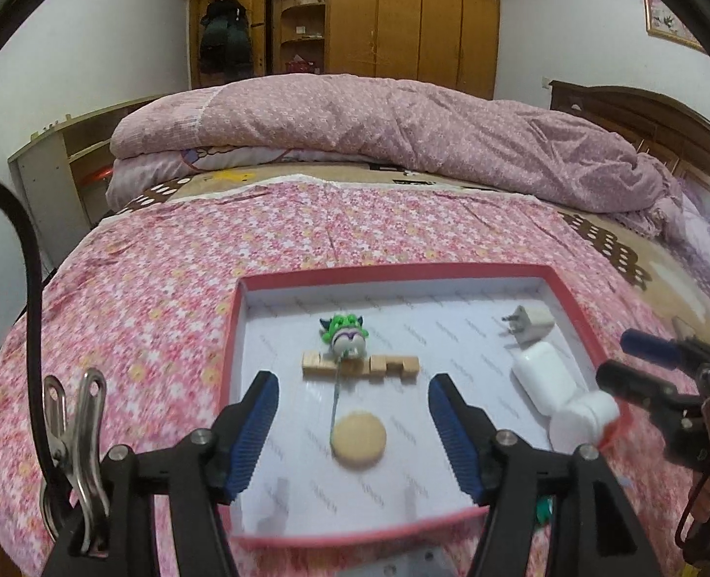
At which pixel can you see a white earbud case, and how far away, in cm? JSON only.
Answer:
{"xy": [547, 374], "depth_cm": 17.6}

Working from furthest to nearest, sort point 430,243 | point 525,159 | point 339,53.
point 339,53, point 525,159, point 430,243

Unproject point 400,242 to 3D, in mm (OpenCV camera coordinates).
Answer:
(49, -50, 321)

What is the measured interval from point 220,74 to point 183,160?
2.656 m

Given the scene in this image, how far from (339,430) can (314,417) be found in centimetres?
2.2

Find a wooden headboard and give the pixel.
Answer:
[657,127]

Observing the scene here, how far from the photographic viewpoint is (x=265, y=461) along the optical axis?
0.147 metres

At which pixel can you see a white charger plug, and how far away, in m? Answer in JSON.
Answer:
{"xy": [532, 330], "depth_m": 0.205}

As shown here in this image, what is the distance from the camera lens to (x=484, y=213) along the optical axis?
0.421 metres

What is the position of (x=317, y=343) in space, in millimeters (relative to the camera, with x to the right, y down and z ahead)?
(-26, 38, 205)

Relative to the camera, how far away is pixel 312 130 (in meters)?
0.556

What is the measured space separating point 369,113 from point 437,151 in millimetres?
168

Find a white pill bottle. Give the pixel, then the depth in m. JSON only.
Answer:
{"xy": [581, 419], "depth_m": 0.135}

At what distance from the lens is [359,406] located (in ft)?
0.577

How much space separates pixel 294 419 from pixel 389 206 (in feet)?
1.032

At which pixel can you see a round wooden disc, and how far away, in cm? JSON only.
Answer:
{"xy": [359, 438], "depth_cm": 15.2}

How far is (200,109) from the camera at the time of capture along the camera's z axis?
529 mm

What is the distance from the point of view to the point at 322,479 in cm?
14.4

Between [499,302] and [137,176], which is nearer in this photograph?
[499,302]

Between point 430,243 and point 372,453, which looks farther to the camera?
point 430,243

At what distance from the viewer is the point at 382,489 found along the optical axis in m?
0.142

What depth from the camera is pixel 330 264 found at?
0.926 ft

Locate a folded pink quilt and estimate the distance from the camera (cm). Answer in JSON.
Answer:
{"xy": [388, 127], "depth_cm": 57.3}
